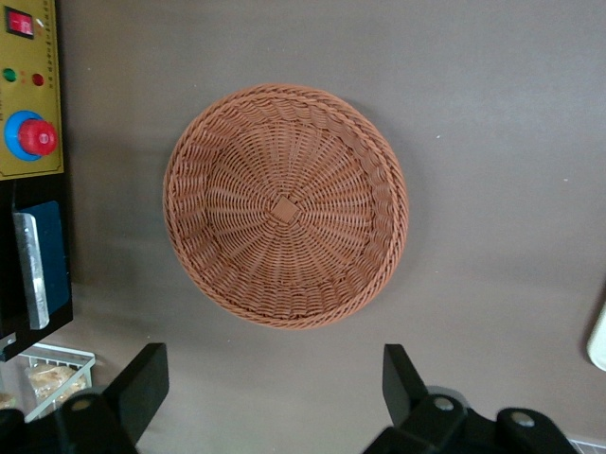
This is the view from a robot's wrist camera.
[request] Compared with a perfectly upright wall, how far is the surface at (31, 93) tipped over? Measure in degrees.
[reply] 4°
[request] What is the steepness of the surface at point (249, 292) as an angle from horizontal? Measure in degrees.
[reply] 57°
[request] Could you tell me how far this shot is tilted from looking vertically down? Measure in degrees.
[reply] 19°
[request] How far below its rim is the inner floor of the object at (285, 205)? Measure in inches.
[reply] 1.8 in
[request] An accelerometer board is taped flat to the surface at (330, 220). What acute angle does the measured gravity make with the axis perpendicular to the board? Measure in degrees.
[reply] 6°
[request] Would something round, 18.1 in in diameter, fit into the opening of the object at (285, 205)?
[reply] no
